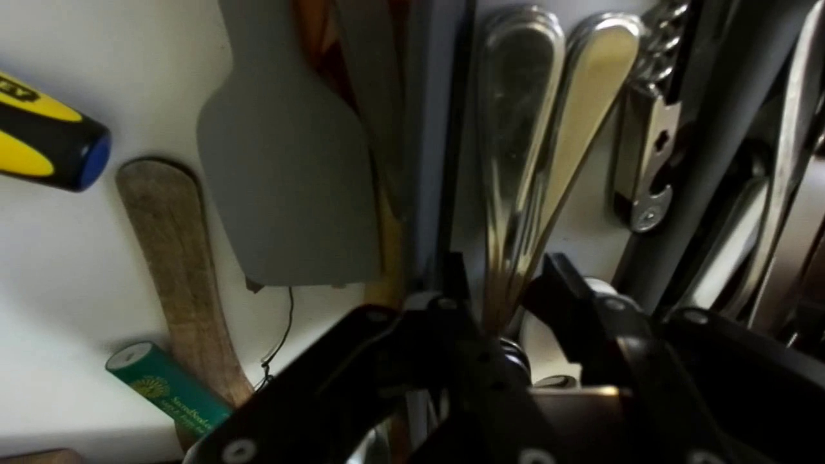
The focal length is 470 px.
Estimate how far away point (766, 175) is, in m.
0.17
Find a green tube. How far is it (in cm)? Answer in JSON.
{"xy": [138, 365], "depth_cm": 20.8}
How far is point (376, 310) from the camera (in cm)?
12.0
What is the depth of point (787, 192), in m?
0.18
